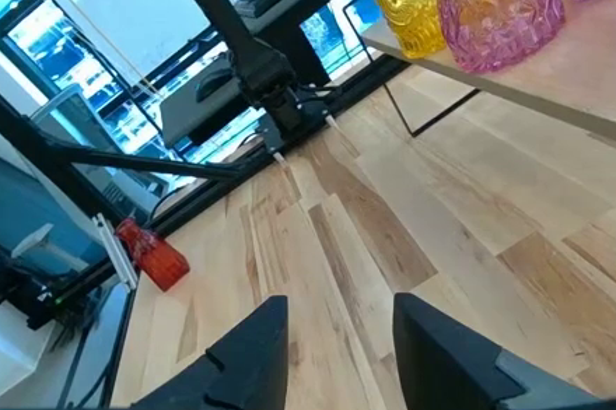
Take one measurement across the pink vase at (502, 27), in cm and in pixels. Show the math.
Real size ≈ 6.7 cm
Edges: (443, 27), (559, 27)
Size in pixels = 559 - 443 = 116 px
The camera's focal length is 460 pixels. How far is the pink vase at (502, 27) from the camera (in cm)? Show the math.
Distance from the camera = focal length × real size / size in pixels = 460 × 6.7 / 116 = 26.6 cm
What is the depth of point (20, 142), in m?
0.707
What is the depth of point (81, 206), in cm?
77.7
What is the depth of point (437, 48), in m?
0.354
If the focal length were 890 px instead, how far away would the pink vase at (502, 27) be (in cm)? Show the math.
Distance from the camera = focal length × real size / size in pixels = 890 × 6.7 / 116 = 51.4 cm
